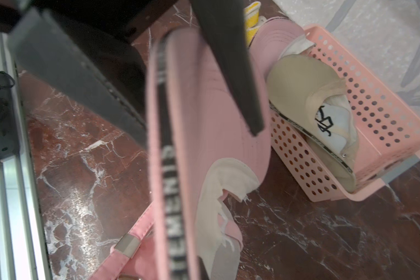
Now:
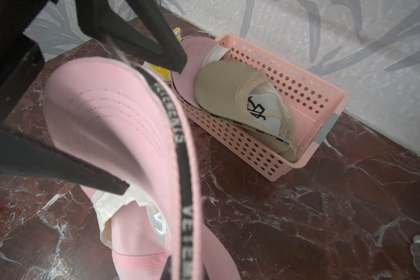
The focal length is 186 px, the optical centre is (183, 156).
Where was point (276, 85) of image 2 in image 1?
[351, 100]
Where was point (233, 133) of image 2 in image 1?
[290, 138]
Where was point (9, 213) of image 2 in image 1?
[55, 143]
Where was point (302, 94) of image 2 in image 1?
[378, 120]
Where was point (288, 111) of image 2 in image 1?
[355, 134]
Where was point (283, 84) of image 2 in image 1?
[360, 102]
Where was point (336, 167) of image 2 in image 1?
[387, 210]
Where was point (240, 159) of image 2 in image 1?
[285, 167]
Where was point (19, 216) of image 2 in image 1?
[64, 149]
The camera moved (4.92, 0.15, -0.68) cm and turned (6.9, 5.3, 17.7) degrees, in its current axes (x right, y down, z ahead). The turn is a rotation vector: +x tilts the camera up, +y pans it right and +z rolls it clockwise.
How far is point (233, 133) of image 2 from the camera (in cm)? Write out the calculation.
In image 1: (290, 138)
Lens distortion: small
Without the rotation = (290, 138) rotated by (-6.9, -5.3, -17.7) degrees = (261, 133)
Parallax in x = 261 - 233 = 28 px
Pixels from centre = 261 - 183 = 78 px
Depth = (focal length · move right - pixels from centre · move ahead) / parallax = (186 · 4.92 - 78 · (-0.68)) / 28 = (915.12 - (-53.04)) / 28 = 968.16 / 28 = 34.6 cm
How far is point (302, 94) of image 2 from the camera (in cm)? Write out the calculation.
In image 1: (378, 120)
Lens distortion: small
Without the rotation = (378, 120) rotated by (-6.9, -5.3, -17.7) degrees = (326, 96)
Parallax in x = 326 - 302 = 24 px
Pixels from centre = 326 - 183 = 143 px
Depth = (focal length · move right - pixels from centre · move ahead) / parallax = (186 · 4.92 - 143 · (-0.68)) / 24 = (915.12 - (-97.24)) / 24 = 1012.36 / 24 = 42.2 cm
